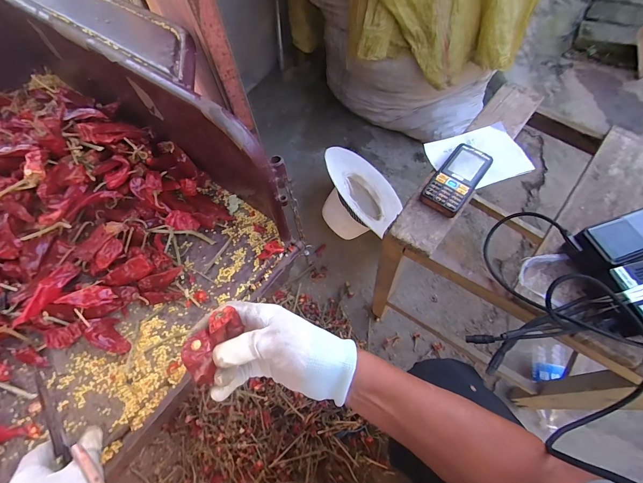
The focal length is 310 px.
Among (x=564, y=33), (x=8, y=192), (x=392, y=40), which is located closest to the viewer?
(x=8, y=192)

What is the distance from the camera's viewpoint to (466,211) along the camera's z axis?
926 millimetres

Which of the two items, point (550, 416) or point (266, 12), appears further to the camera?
point (266, 12)

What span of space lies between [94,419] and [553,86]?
1424 mm

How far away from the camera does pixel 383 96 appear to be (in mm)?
976

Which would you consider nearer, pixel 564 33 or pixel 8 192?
pixel 8 192

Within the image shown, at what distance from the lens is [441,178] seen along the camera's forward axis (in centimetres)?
45.4

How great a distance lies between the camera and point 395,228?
0.45 m

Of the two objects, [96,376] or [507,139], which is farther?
[507,139]

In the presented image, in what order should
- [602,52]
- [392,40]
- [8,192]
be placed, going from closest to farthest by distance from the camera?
[8,192]
[392,40]
[602,52]

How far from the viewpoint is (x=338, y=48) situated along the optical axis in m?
0.88

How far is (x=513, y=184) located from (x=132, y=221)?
3.206ft

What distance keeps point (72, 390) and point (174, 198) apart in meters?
0.31

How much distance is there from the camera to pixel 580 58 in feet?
3.52

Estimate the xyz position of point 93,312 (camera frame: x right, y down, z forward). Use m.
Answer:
(-0.323, 0.100, 0.440)

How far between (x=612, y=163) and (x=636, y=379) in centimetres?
28.9

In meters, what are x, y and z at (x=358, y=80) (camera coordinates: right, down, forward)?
(0.117, -0.513, 0.992)

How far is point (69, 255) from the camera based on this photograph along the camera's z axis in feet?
1.52

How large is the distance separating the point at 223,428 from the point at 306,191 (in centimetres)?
67.5

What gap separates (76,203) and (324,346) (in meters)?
0.44

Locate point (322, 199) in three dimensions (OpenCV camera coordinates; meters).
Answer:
(0.002, -0.132, 0.970)

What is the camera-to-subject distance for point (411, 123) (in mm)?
1000

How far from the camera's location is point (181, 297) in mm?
463
